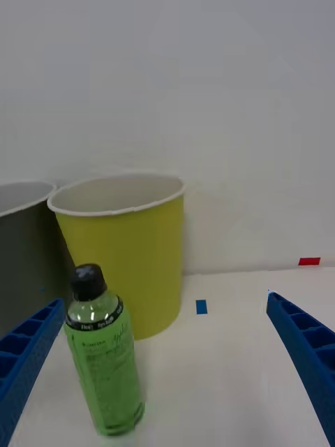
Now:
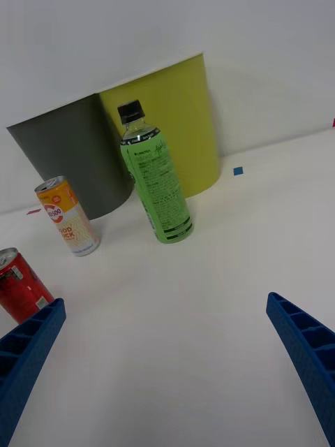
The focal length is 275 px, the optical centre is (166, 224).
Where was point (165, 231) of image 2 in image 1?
[106, 427]
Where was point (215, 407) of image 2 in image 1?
out of view
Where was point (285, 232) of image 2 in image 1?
out of view
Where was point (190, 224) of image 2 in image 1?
[141, 410]
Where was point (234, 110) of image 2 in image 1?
[203, 232]
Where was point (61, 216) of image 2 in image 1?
out of view
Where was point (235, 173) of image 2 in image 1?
[198, 311]
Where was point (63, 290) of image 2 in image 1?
out of view
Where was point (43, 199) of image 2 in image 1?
out of view
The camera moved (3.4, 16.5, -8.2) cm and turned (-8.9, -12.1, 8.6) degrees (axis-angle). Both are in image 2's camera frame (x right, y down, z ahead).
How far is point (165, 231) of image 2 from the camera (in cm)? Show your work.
Same point in image 1: (106, 427)
Lens distortion: too large to triangulate
Depth by eye ≈ 41.4 cm
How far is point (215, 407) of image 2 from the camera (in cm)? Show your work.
Same point in image 1: out of view, so can't triangulate
Depth by eye ≈ 21.7 cm
